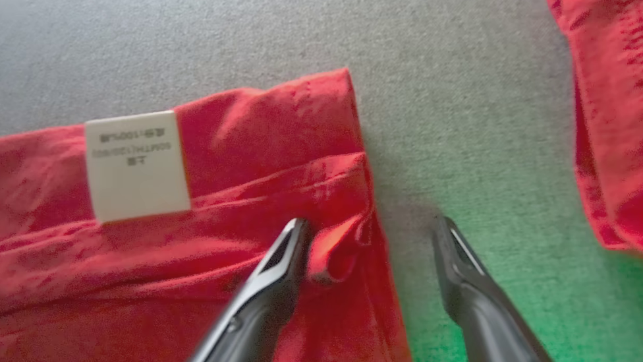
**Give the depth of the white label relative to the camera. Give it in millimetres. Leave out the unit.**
98

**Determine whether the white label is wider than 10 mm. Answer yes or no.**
Yes.

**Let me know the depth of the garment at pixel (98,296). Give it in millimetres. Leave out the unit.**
94

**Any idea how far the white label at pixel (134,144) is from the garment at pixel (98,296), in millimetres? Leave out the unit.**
46

